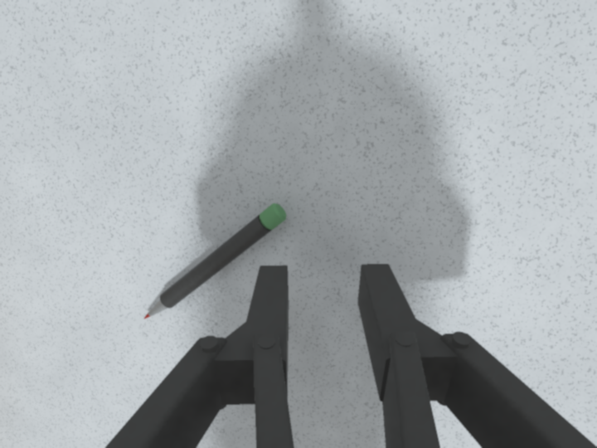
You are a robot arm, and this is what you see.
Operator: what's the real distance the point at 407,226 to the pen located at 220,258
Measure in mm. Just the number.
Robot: 75
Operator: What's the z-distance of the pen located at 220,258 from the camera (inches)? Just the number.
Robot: 6.0
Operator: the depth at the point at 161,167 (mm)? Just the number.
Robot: 157
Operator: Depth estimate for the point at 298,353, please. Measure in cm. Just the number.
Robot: 16.5
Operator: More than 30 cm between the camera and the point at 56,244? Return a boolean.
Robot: False
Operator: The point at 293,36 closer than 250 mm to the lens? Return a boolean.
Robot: True
